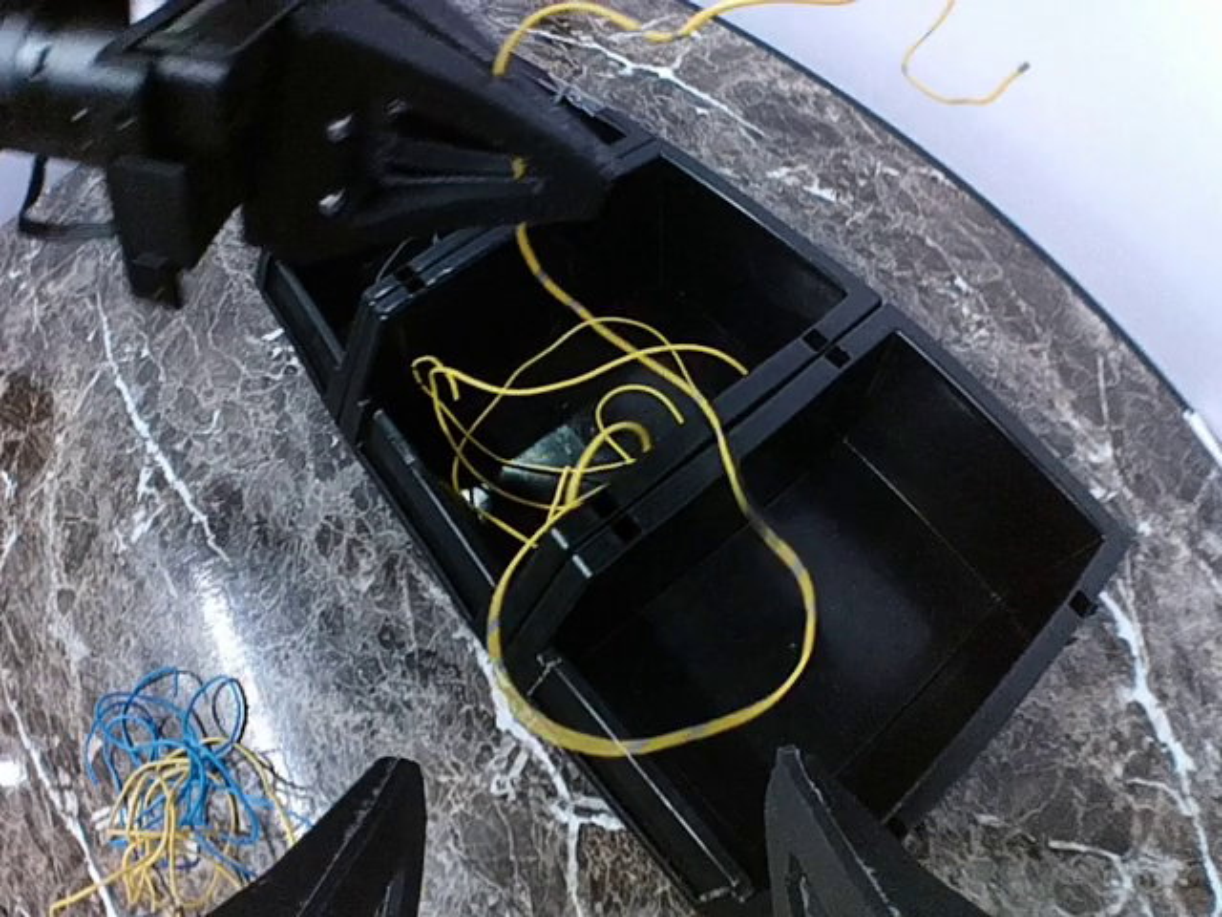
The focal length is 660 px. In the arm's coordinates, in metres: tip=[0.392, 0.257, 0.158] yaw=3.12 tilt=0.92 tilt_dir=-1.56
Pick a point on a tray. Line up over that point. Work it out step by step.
Tray: at (993, 426)
Spot straight below the gripper: (615, 781)
Gap right in the image ≈ 0.128 m
Gap up in the image ≈ 0.097 m
Image right, in the arm's axes = (cos(yaw), sin(yaw)) = (cos(3.12), sin(3.12)) = (-1.000, 0.022)
Image up, in the arm's axes = (-sin(yaw), cos(yaw)) = (-0.022, -1.000)
Move = gap right · image right + gap up · image up = 0.128 · (-1.000, 0.022) + 0.097 · (-0.022, -1.000) = (-0.130, -0.094) m
Target = tip + move = (0.392, 0.257) + (-0.130, -0.094) = (0.262, 0.163) m
Length of the move = √((-0.130)² + (-0.094)²) = 0.160 m
Already lined up (within 0.02 m)? 0.160 ≥ 0.02, so no
